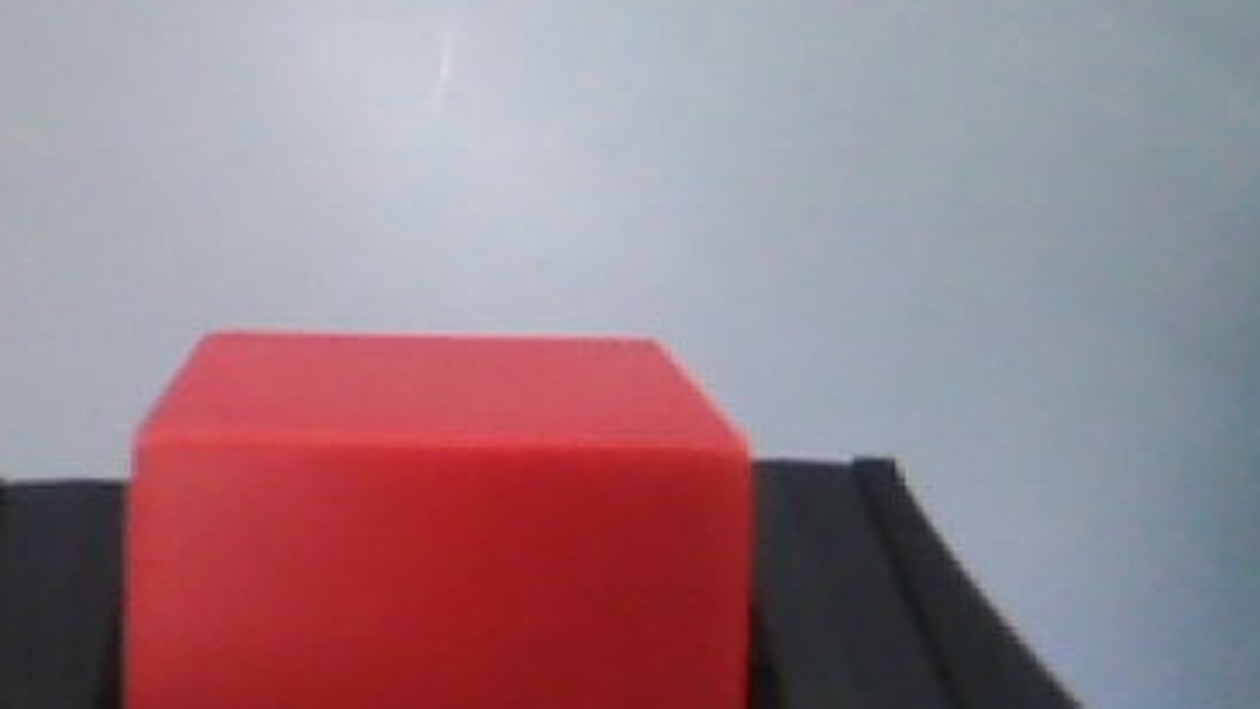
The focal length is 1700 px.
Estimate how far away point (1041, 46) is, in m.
1.354
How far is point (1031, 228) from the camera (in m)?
1.268
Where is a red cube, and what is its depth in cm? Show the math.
Position in the image: (442, 573)
Endpoints: (124, 683), (740, 694)
Size in the image = sqrt((740 - 124)^2 + (694 - 683)^2) = 616 px
True size ≈ 3.8 cm
Distance = focal length * true size / size in the image = 1700 * 3.8 / 616 = 10.5 cm
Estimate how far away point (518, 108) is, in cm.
131.5
